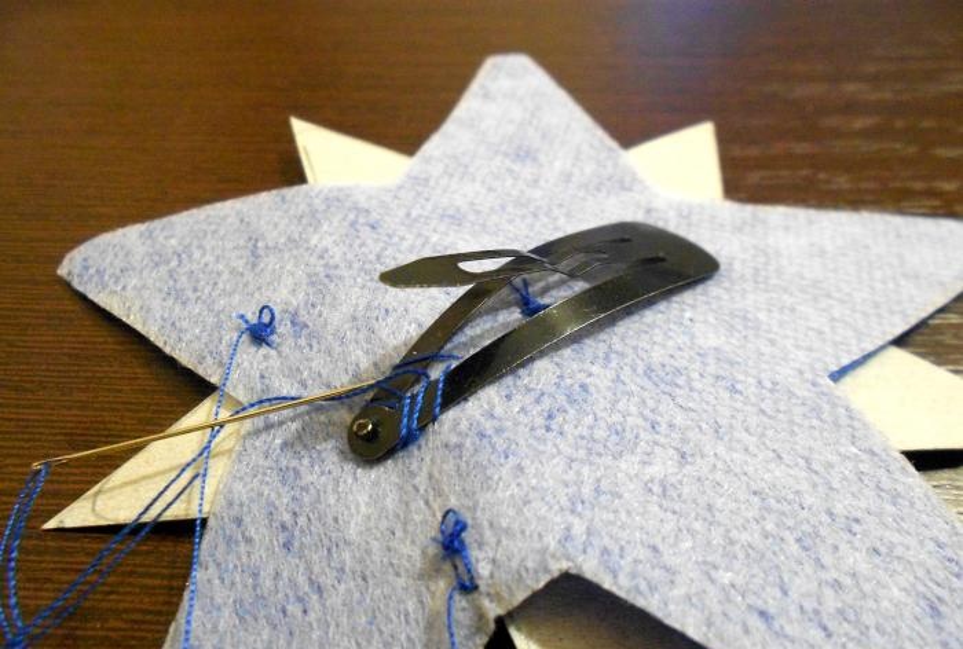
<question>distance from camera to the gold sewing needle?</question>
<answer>11 centimeters</answer>
